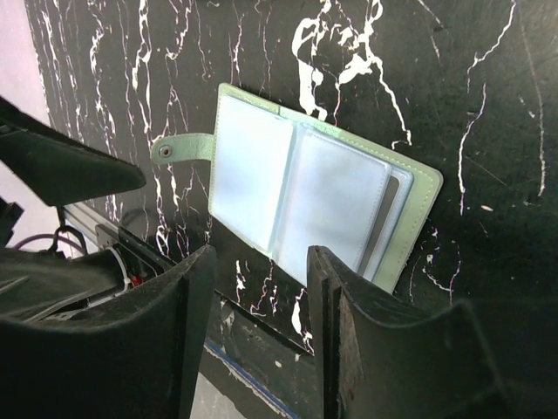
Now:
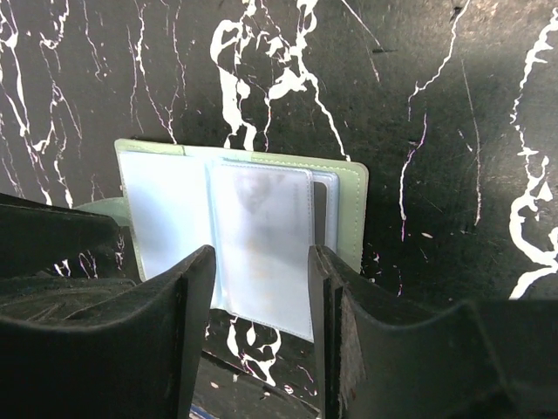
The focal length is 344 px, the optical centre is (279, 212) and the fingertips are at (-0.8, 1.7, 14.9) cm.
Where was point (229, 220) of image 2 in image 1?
[301, 187]
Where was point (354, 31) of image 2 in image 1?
[416, 14]
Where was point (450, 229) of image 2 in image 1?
[511, 200]
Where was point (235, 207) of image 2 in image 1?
[311, 177]
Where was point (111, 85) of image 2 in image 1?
[213, 84]
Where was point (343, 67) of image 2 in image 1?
[406, 47]
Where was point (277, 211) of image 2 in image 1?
[347, 191]
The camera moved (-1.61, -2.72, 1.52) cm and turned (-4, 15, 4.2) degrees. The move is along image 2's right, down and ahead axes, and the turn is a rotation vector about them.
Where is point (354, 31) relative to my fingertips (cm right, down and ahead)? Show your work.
Match in image 1: (416, 14)
Lens distortion: small
Corrected for the turn = (416, 14) rotated by (4, -15, -4.2) degrees = (308, -12)
Disparity in x = 308 - 354 = -46 px
Pixels from centre = 308 - 279 = 29 px
Depth = (focal length * move right - pixels from centre * move ahead) / disparity = (344 * (-1.61) - 29 * 1.52) / (-46) = (-553.84 - 44.08) / (-46) = -597.92 / (-46) = 13.0 cm
Right of the camera = (x - centre x) * depth / focal length = (354 - 279) * 13.0 / 344 = 2.8 cm
Down from the camera = (y - centre y) * depth / focal length = (31 - 212) * 13.0 / 344 = -6.8 cm
Offset = (right, down, depth) - fingertips = (2.8, -6.8, 13.0) - (-0.8, 1.7, 14.9) = (3.6, -8.5, -1.9) cm
Would closing now pinch that exact spot? no
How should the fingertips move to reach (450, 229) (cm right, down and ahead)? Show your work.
Match in image 1: (511, 200)
Lens distortion: small
Corrected for the turn = (511, 200) rotated by (4, -15, -4.2) degrees = (396, 167)
Disparity in y = 167 - 229 = -62 px
Pixels from centre = 167 - 212 = -45 px
Depth = (focal length * move down - pixels from centre * move ahead) / disparity = (344 * (-2.72) - (-45) * 1.52) / (-62) = (-935.68 - (-68.4)) / (-62) = -867.28 / (-62) = 14.0 cm
Right of the camera = (x - centre x) * depth / focal length = (450 - 279) * 14.0 / 344 = 7.0 cm
Down from the camera = (y - centre y) * depth / focal length = (229 - 212) * 14.0 / 344 = 0.7 cm
Offset = (right, down, depth) - fingertips = (7.0, 0.7, 14.0) - (-0.8, 1.7, 14.9) = (7.8, -1.0, -0.9) cm
Would closing now pinch that exact spot? no
